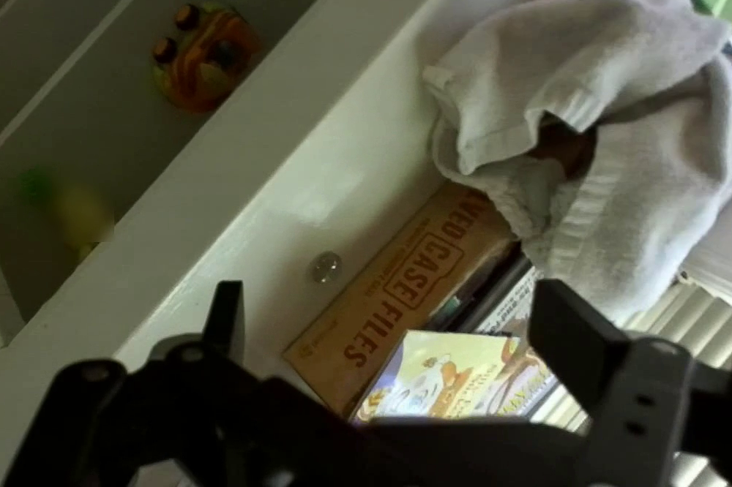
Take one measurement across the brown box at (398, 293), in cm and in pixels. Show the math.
Real span: about 5.1 cm
Edges: (368, 264), (426, 320)
Span in the image = sqrt((426 - 368)^2 + (320 - 264)^2) = 81 px
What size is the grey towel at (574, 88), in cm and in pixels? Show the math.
Real span: about 16.2 cm
Edges: (498, 13), (711, 224)
Span in the image = sqrt((711 - 498)^2 + (224 - 13)^2) = 300 px
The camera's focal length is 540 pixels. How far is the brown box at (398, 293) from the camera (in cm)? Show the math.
Depth = focal length * real span / span in the image = 540 * 5.1 / 81 = 34.0 cm
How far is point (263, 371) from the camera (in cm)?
34.0
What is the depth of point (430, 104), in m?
0.300
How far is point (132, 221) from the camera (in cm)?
29.2
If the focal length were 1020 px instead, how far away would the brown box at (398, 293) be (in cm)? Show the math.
Depth = focal length * real span / span in the image = 1020 * 5.1 / 81 = 64.2 cm
